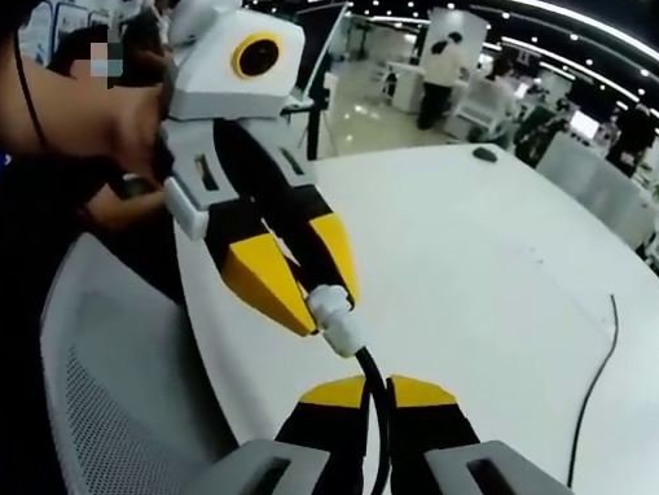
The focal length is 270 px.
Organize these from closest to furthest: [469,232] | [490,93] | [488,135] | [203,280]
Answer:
[203,280]
[469,232]
[490,93]
[488,135]

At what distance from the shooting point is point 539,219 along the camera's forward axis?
0.565m

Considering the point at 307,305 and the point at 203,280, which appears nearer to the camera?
the point at 307,305

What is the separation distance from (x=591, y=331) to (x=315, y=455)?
551 mm

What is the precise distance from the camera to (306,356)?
295 millimetres

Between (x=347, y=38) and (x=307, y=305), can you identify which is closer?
(x=307, y=305)

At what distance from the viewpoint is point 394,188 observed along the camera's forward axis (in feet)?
1.908

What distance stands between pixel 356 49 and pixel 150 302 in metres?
6.227

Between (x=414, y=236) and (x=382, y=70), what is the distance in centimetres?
451.9

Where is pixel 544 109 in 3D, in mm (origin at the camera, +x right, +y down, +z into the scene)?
(1861, -1253, 1646)

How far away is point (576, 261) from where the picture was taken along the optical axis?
0.453 metres

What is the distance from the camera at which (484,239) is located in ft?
1.570

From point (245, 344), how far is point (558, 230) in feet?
2.517

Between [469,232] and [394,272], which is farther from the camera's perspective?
[469,232]

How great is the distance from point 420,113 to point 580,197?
3.087 metres

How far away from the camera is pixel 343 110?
351.8cm

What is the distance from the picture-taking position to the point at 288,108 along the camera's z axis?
51.7 centimetres

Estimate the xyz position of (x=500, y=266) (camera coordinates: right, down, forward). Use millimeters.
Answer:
(306, 35, 425)

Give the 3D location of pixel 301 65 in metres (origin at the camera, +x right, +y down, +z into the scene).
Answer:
(-0.081, -0.420, 0.536)

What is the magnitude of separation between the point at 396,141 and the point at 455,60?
1416 mm

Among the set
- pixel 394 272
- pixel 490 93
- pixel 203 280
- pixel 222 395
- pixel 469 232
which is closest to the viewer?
pixel 222 395

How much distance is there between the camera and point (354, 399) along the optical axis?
8.1cm

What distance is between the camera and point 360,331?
0.106 meters
